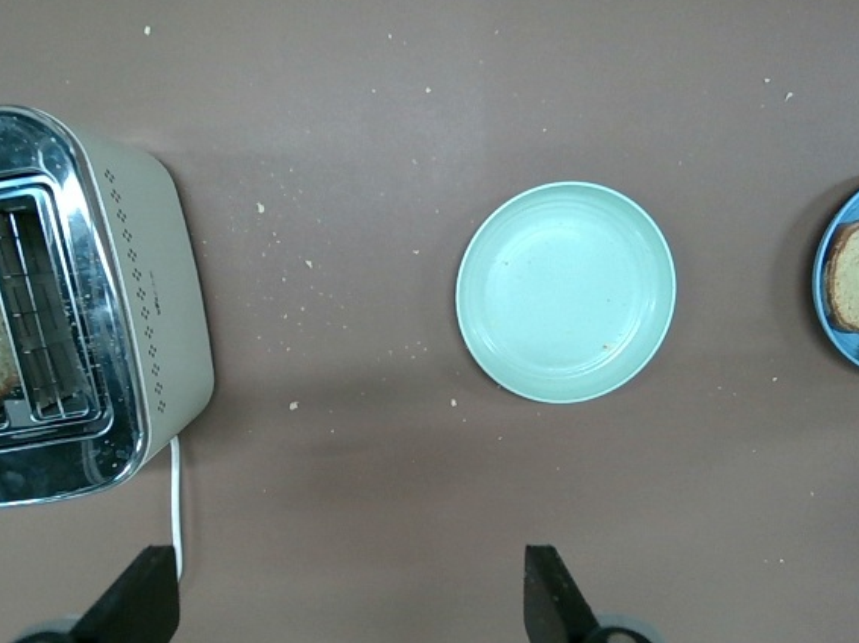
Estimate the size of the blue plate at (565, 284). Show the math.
Real size ~ 19.7 cm
Edges: (466, 342), (665, 243)
Size in the image = sqrt((665 - 466)**2 + (342 - 243)**2) = 222 px
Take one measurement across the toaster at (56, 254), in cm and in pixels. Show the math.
Real size ~ 23.8 cm
Edges: (56, 120), (56, 499)
Size in the image = 499 - 120 = 379 px
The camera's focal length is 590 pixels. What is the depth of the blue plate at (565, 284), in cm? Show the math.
Depth = focal length * real size / size in the image = 590 * 19.7 / 222 = 52.4 cm
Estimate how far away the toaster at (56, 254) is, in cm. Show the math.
Depth = focal length * real size / size in the image = 590 * 23.8 / 379 = 37.1 cm
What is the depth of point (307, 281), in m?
0.541
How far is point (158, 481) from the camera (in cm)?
56.8
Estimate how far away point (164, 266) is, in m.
0.447
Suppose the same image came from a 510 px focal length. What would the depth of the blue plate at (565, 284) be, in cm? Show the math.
Depth = focal length * real size / size in the image = 510 * 19.7 / 222 = 45.3 cm
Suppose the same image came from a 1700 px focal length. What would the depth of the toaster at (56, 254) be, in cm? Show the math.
Depth = focal length * real size / size in the image = 1700 * 23.8 / 379 = 106.8 cm
